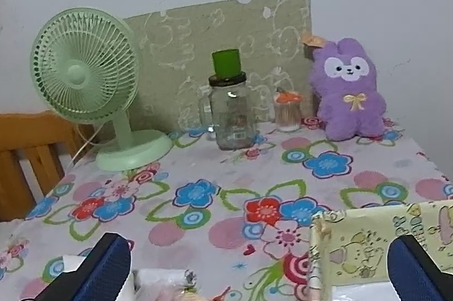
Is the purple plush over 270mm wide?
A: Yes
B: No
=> B
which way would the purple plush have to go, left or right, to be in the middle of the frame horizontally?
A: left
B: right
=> A
